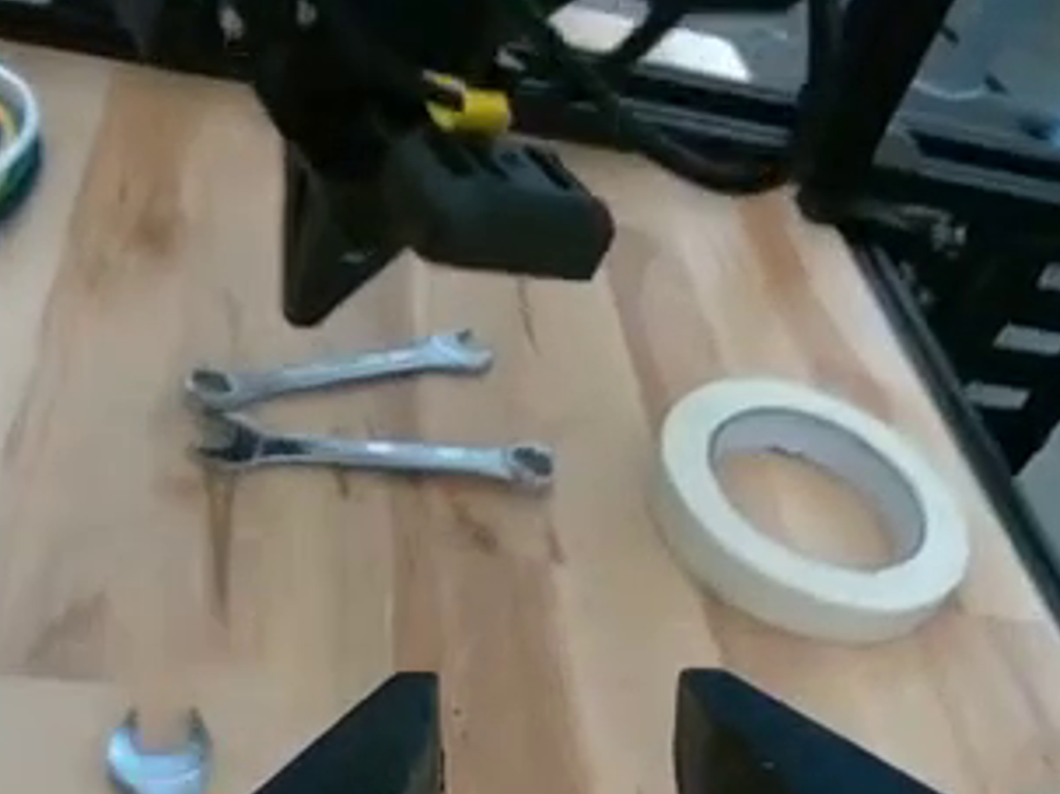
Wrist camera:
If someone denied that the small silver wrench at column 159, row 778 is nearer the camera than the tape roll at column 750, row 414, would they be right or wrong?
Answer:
wrong
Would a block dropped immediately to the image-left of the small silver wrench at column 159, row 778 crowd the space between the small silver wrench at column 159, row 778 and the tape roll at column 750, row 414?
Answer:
no
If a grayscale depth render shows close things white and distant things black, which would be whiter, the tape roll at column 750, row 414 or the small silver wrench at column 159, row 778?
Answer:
the small silver wrench
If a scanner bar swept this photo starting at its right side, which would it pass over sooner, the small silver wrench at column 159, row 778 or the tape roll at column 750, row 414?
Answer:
the tape roll
